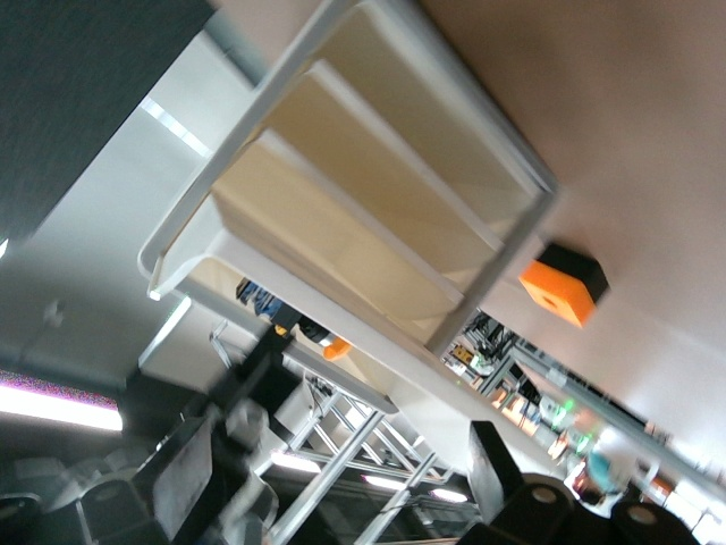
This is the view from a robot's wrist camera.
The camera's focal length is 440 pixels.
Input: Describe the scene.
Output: A tilted, somewhat blurry indoor view shows a pale tray-like container with raised dividers on a light surface, with an orange and black block nearby. Metal framework, bright lights and a cluttered background are visible beyond, and dark gripper parts appear at the bottom.
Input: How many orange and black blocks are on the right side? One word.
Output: One
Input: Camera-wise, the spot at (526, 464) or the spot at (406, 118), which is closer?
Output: spot at (526, 464)
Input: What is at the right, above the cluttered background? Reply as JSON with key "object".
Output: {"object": "orange and black block"}
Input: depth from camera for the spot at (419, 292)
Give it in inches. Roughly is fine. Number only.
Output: 17
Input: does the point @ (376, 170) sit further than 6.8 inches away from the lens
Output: yep
